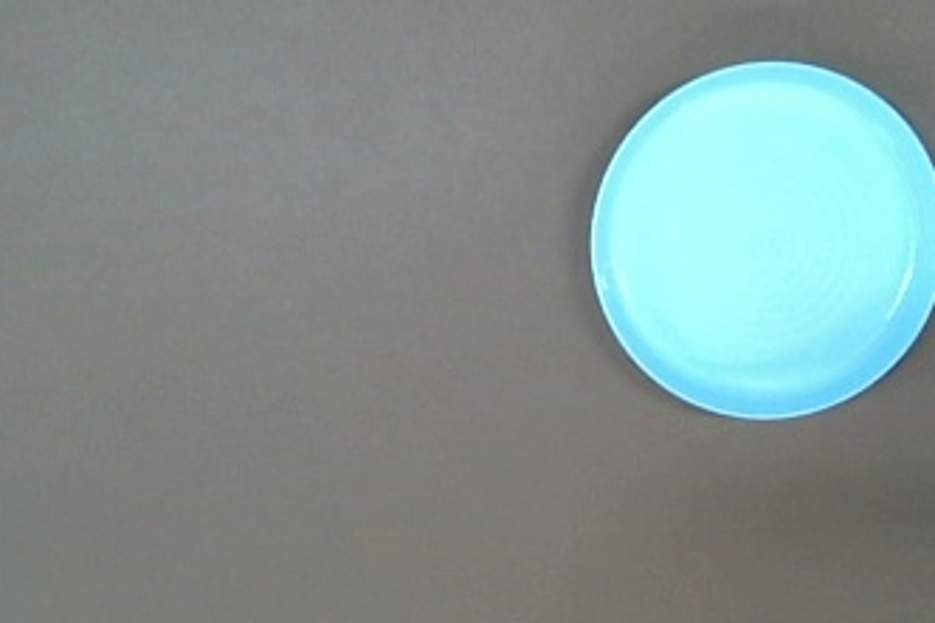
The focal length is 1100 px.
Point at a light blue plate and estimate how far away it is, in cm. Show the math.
Pixel: (770, 221)
Endpoints: (768, 63), (768, 418)
Span in the image = 418 − 63 = 355 px
Physical span ≈ 18.4 cm
Distance = focal length × physical span ÷ span in the image = 1100 × 18.4 ÷ 355 = 57.0 cm
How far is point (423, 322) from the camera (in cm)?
60.3
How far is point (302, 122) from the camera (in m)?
0.59
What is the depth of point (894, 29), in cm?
56.4
